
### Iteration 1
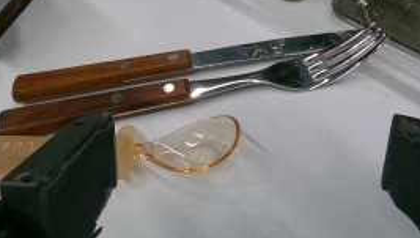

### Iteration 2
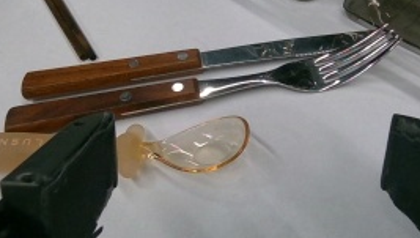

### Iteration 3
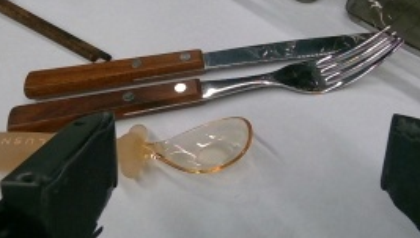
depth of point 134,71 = 7.2 inches.
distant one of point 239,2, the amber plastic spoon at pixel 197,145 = Point 239,2.
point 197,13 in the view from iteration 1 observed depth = 8.9 inches.
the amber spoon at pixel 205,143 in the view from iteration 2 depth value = 6.3 inches.
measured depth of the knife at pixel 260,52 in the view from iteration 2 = 7.5 inches.
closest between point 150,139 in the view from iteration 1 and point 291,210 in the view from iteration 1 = Point 291,210 in the view from iteration 1.
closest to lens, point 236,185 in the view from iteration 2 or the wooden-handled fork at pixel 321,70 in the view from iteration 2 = Point 236,185 in the view from iteration 2.
